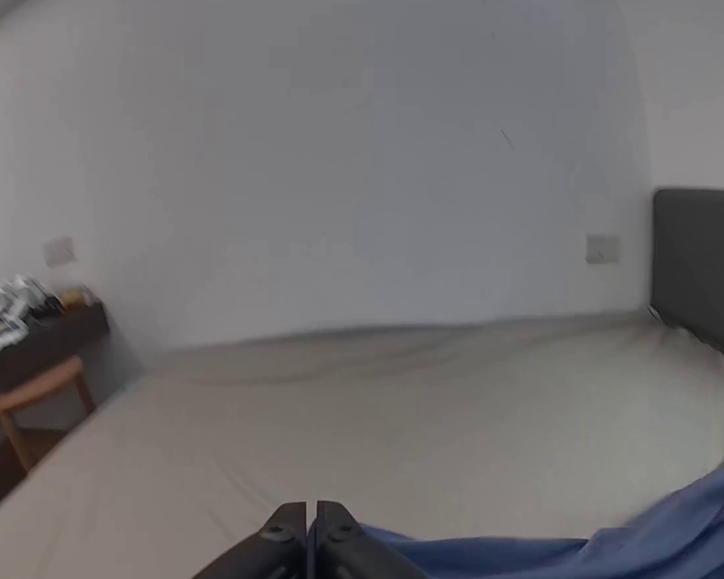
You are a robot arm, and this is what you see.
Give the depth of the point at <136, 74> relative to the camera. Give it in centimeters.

111.1 cm

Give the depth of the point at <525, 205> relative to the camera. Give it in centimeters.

125.4 cm

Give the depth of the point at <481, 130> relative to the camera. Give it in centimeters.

120.1 cm

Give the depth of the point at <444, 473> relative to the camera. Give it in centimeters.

60.6 cm

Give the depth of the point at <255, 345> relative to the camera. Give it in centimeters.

132.5 cm

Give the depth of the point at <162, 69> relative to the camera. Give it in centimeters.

111.5 cm

